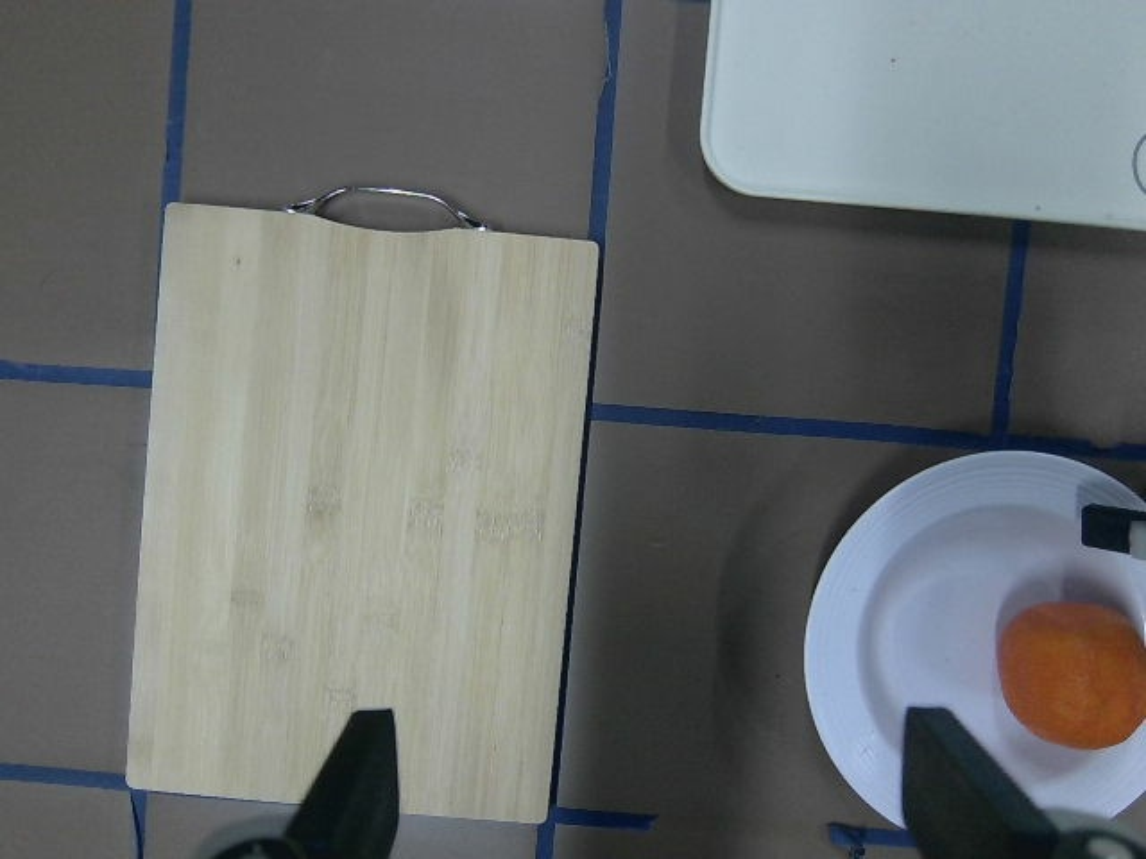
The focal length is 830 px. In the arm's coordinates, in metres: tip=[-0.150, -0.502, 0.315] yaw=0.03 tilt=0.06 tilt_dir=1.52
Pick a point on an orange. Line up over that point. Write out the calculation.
Orange: at (1071, 657)
Spot straight below the gripper: (597, 507)
Offset right in the image ≈ 0.245 m
Offset up in the image ≈ -0.072 m
Image right, in the arm's axes = (cos(yaw), sin(yaw)) = (cos(0.03), sin(0.03)) = (1.000, 0.030)
Image up, in the arm's axes = (-sin(yaw), cos(yaw)) = (-0.030, 1.000)
Move = offset right × image right + offset up × image up = 0.245 × (1.000, 0.030) + (-0.072) × (-0.030, 1.000) = (0.247, -0.065) m
New position = tip + move = (-0.150, -0.502) + (0.247, -0.065) = (0.097, -0.567) m
Length of the move = √(0.247² + (-0.065)²) = 0.255 m
Lined up already (within 0.02 m)? 0.255 ≥ 0.02, so no
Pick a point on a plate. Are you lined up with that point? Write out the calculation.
Plate: at (969, 544)
Spot straight below the gripper: (597, 507)
Offset right in the image ≈ 0.213 m
Offset up in the image ≈ -0.021 m
Image right, in the arm's axes = (cos(yaw), sin(yaw)) = (cos(0.03), sin(0.03)) = (1.000, 0.030)
Image up, in the arm's axes = (-sin(yaw), cos(yaw)) = (-0.030, 1.000)
Move = offset right × image right + offset up × image up = 0.213 × (1.000, 0.030) + (-0.021) × (-0.030, 1.000) = (0.214, -0.015) m
New position = tip + move = (-0.150, -0.502) + (0.214, -0.015) = (0.064, -0.517) m
Length of the move = √(0.214² + (-0.015)²) = 0.215 m
Lined up (within 0.02 m)? 0.215 ≥ 0.02, so no
